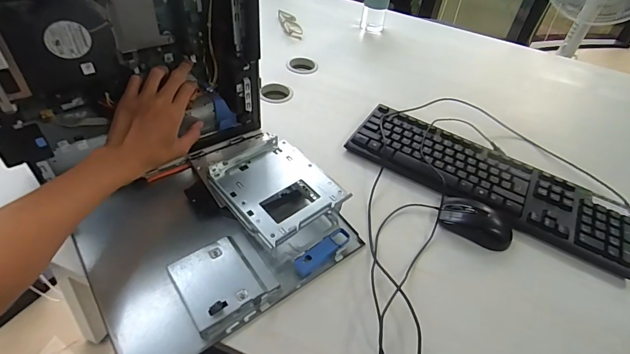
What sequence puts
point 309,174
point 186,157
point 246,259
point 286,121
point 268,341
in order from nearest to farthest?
point 268,341
point 246,259
point 309,174
point 186,157
point 286,121

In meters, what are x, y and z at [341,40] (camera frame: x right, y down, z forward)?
(0.068, -0.344, 0.910)

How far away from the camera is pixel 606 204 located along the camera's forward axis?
544 mm

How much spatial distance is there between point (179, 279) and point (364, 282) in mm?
216

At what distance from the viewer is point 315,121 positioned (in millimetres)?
680

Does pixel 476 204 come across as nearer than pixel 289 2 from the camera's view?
Yes

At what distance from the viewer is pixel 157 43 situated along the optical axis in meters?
0.517

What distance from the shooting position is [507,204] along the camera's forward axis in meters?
0.530

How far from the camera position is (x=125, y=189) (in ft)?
1.738

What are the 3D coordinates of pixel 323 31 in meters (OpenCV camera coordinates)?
(0.023, -0.368, 0.920)

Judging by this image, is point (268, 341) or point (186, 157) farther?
point (186, 157)

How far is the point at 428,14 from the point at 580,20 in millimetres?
787

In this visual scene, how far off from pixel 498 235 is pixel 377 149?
0.726 ft

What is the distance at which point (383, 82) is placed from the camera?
32.51 inches

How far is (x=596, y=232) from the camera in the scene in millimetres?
496

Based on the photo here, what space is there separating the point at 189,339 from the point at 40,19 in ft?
1.233

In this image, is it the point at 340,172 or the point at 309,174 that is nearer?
the point at 309,174

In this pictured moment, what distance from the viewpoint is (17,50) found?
41.7cm

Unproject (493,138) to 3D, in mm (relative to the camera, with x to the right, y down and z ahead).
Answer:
(330, -72, 654)

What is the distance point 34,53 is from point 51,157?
121 millimetres

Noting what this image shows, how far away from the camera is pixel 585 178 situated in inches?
24.14

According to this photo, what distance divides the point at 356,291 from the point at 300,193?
0.531 feet

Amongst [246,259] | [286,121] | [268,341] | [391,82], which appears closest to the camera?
[268,341]
